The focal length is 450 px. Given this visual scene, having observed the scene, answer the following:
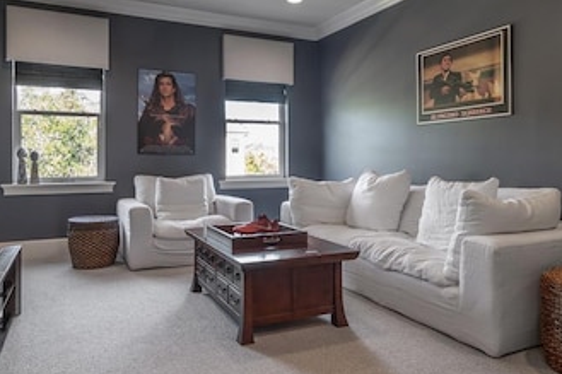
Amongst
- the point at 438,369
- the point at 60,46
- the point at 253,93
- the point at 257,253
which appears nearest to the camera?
the point at 438,369

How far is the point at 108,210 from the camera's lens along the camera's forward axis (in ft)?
16.0

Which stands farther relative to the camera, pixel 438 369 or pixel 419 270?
pixel 419 270

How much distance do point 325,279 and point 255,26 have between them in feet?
12.3

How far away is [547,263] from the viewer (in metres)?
2.48

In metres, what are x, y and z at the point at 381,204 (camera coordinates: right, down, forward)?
(0.87, 0.14, 3.92)

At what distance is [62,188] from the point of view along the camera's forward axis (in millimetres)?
4617

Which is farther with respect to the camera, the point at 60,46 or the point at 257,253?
the point at 60,46

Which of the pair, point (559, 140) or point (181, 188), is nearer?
point (559, 140)

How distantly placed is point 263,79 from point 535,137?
3207mm

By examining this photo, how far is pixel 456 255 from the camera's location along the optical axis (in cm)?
256

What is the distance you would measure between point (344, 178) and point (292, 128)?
97cm

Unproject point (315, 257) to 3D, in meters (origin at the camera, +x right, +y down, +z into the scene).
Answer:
(0.19, 0.41, 2.65)

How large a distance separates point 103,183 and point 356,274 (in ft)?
9.65

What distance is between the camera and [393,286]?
3023 millimetres

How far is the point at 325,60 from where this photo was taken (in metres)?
5.79

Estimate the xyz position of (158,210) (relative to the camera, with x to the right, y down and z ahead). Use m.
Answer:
(-1.29, 0.24, 4.61)

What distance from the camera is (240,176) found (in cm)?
557

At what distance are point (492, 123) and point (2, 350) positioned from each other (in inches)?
145

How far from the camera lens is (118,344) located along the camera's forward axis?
2507 millimetres

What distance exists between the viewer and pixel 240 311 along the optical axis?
264 cm

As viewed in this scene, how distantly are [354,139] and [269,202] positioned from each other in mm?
1348

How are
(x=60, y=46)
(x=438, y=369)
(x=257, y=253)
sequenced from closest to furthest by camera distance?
(x=438, y=369), (x=257, y=253), (x=60, y=46)
